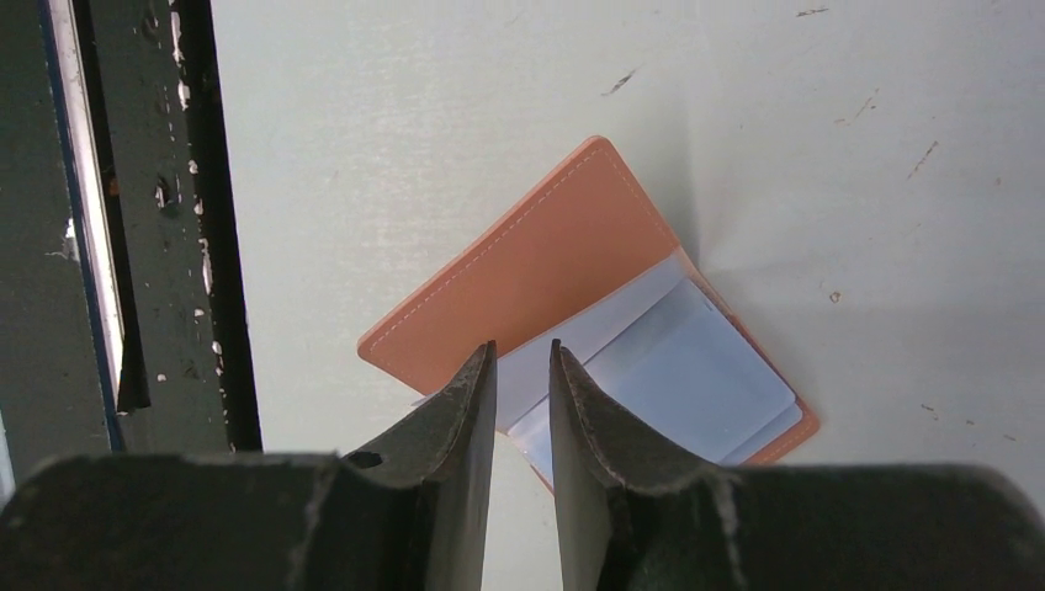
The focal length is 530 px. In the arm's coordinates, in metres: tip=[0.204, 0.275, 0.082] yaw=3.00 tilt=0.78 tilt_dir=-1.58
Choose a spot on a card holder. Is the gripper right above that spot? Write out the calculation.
Card holder: pixel (578, 273)
Going straight down, the gripper lands at: (534, 334)
Error right in the picture ≈ 0.015 m
Error up in the picture ≈ 0.020 m
Picture right, in the arm's axes = (cos(yaw), sin(yaw)) = (cos(3.00), sin(3.00)) = (-0.990, 0.141)
Picture up, in the arm's axes = (-sin(yaw), cos(yaw)) = (-0.141, -0.990)
Move = error right × picture right + error up × picture up = 0.015 × (-0.990, 0.141) + 0.020 × (-0.141, -0.990) = (-0.018, -0.018) m
Goal = tip + move = (0.204, 0.275) + (-0.018, -0.018) = (0.186, 0.257) m
Distance to move = √((-0.018)² + (-0.018)²) = 0.025 m
Lined up (within 0.02 m)? 0.025 ≥ 0.02, so no
